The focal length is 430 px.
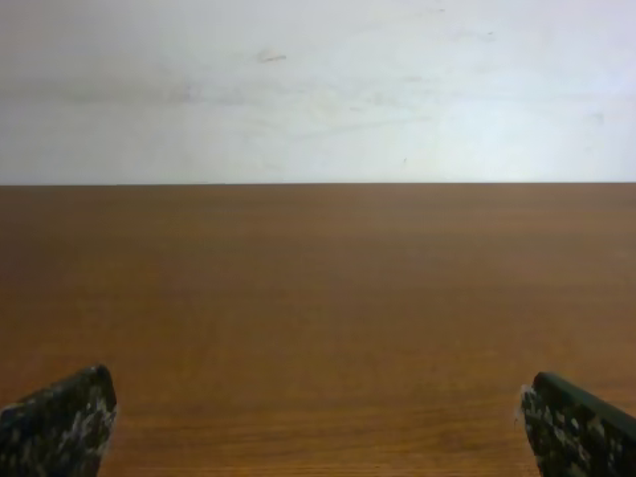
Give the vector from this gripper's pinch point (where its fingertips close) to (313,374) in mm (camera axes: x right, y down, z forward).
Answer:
(-5, 68, 226)

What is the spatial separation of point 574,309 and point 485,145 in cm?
29.8

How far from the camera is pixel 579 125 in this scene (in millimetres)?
591

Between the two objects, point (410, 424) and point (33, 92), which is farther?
point (33, 92)

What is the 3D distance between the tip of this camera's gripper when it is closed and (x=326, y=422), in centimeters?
20.9

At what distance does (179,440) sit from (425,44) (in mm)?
511

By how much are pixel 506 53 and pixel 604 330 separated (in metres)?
0.368

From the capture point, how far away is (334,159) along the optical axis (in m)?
0.616

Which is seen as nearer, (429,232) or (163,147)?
(429,232)

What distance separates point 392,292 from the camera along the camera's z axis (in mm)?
406

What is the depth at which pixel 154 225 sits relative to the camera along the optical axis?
0.520 metres

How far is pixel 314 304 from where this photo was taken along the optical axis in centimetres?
39.1

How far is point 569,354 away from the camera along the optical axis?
0.334 m

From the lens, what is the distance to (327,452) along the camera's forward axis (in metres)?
0.266

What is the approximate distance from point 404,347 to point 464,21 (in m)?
0.416

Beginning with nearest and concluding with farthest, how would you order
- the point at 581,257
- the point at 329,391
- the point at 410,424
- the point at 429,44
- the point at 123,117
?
the point at 410,424 → the point at 329,391 → the point at 581,257 → the point at 429,44 → the point at 123,117

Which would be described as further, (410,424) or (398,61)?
(398,61)

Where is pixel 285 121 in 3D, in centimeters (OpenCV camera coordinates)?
(-4.4, -16.0, 58.8)

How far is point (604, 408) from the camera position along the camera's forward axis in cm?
7.4

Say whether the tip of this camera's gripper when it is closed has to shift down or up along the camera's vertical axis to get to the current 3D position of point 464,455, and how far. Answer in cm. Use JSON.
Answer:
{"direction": "down", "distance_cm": 10.1}

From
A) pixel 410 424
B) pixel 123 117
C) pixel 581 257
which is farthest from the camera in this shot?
pixel 123 117

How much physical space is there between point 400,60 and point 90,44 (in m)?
0.389

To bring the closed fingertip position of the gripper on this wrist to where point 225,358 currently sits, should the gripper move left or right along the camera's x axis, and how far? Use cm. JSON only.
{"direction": "left", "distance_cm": 7.3}

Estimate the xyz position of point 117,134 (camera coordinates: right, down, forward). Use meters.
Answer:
(-0.275, -0.143, 0.596)

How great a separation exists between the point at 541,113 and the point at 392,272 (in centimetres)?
34.5

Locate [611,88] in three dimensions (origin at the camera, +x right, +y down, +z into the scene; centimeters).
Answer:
(39.7, -20.3, 56.6)

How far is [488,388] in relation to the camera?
30.7 cm
